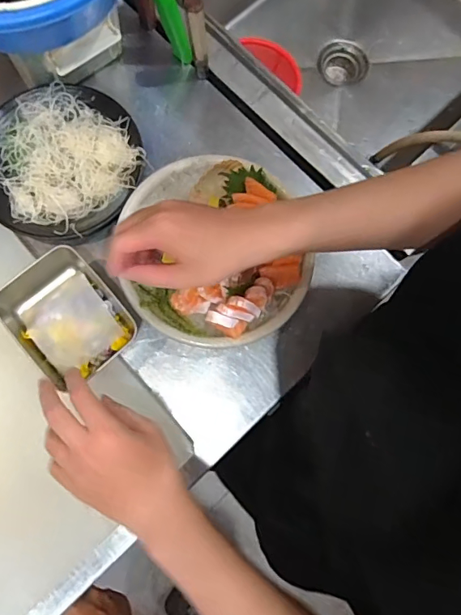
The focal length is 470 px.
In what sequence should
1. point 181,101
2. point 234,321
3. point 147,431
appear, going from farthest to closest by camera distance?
point 181,101 → point 234,321 → point 147,431

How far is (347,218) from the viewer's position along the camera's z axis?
1.274ft

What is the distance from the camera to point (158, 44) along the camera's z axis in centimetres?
62.5

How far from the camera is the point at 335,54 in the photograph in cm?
99.4

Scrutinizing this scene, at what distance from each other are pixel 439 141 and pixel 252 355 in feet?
1.273

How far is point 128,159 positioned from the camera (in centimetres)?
56.4

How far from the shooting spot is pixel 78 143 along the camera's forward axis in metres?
0.563

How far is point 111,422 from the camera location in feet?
1.322

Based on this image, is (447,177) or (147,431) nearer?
(447,177)

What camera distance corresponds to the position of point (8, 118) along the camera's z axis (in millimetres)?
556

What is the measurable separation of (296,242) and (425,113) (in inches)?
30.30

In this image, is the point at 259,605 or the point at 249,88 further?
the point at 249,88

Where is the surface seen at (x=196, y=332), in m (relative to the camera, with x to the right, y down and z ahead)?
(-0.042, 0.024, 0.535)

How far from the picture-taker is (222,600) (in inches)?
14.34

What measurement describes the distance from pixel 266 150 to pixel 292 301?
0.214 meters

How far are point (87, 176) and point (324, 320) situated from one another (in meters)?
0.339

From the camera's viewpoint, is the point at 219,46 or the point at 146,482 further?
the point at 219,46

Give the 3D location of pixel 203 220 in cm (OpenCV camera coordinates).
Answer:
(-2.4, -7.4, 37.9)

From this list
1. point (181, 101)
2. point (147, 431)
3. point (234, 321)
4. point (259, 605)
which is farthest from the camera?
point (181, 101)

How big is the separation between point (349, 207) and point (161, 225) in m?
0.153

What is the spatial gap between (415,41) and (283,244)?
882 mm

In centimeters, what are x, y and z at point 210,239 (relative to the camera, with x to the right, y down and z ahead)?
(-1.8, -5.8, 37.6)

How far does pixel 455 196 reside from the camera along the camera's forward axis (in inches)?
15.09
